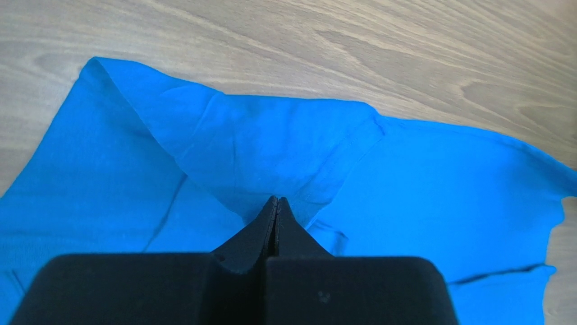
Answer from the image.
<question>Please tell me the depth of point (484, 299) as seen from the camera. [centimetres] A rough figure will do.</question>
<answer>Roughly 39 cm from the viewpoint.</answer>
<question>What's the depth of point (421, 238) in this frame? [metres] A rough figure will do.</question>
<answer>Maybe 0.33 m.</answer>
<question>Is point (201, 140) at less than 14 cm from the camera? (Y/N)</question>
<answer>N</answer>
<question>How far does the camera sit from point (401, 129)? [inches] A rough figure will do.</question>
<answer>12 in or so.</answer>
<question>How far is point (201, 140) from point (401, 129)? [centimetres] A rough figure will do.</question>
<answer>About 20 cm apart.</answer>
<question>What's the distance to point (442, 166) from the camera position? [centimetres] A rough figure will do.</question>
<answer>Depth: 33 cm.</answer>
